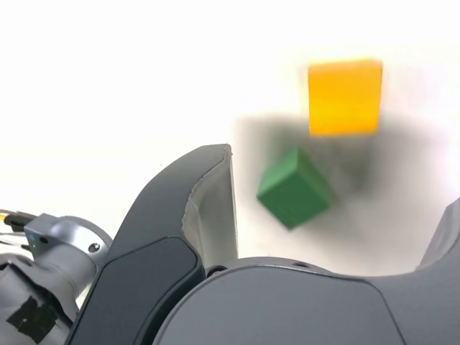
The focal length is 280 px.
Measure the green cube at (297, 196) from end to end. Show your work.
True size ~ 5.1 cm
Opposite edges: (274, 166), (313, 217)
Size in pixels = sqrt((313 - 274)**2 + (217 - 166)**2) = 64 px
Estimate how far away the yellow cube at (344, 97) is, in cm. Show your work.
True size ~ 4.0 cm
Opposite edges: (309, 99), (380, 96)
Size in pixels = sqrt((380 - 309)**2 + (99 - 96)**2) = 71 px
Depth = focal length * true size / size in pixels = 280 * 4.0 / 71 = 15.8 cm
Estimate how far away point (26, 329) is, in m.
0.26
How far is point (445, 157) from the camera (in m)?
0.20
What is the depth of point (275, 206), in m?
0.21
